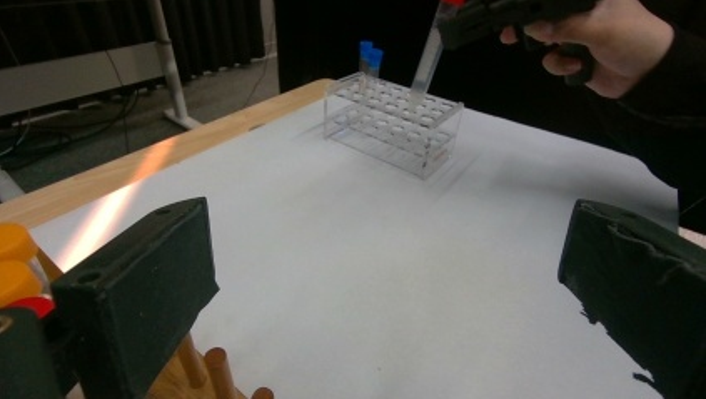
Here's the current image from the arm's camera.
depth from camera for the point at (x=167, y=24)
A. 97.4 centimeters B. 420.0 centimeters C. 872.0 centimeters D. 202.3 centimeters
D. 202.3 centimeters
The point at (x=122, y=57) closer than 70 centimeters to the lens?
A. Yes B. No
B. No
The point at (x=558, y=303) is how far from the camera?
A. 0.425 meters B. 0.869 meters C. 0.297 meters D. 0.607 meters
C. 0.297 meters
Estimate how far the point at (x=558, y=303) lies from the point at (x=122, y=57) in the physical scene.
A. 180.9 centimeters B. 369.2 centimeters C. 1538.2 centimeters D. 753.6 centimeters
A. 180.9 centimeters
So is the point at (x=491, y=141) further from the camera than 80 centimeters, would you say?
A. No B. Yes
A. No
